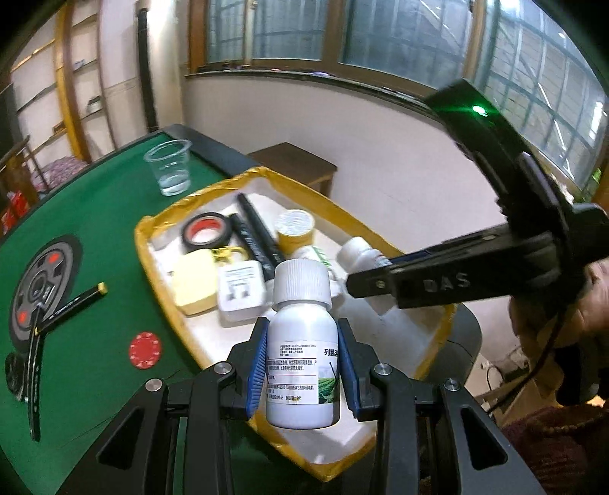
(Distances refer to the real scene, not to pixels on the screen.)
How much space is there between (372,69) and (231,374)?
1.10 metres

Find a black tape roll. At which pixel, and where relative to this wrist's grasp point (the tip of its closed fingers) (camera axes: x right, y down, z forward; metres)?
(206, 232), offset (-0.115, -0.071, 0.136)

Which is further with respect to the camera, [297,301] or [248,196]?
[248,196]

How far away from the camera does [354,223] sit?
0.782 ft

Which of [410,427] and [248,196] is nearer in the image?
[410,427]

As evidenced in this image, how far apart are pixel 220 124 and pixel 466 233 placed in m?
1.68

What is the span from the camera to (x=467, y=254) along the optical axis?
0.07 m

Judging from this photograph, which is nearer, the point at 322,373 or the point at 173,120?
the point at 322,373

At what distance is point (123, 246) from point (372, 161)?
3.014 feet

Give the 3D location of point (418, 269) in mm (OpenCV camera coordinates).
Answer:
(50, 3, 90)

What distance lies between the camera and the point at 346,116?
826 millimetres

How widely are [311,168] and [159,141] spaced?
0.65 m

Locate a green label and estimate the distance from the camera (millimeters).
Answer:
(327, 385), 87 millimeters

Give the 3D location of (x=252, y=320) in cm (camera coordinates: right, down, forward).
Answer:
(-4.3, 5.2, 20.1)

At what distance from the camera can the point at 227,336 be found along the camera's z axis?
0.628 feet

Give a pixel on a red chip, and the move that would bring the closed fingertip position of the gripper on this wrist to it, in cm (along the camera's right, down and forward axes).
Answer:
[145,350], offset (-14.9, 5.0, 4.6)

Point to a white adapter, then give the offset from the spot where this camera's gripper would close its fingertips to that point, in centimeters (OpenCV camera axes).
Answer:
(240, 293), offset (-5.1, -0.8, 6.1)

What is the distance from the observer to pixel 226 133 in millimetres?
1452

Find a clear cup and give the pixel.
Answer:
[169,168]

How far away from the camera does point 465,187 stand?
65.4 cm

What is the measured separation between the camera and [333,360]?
94 millimetres

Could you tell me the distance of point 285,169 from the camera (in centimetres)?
94.0

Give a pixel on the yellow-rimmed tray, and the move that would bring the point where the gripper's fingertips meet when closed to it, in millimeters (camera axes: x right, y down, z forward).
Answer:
(143,232), offset (-177, -68, 88)
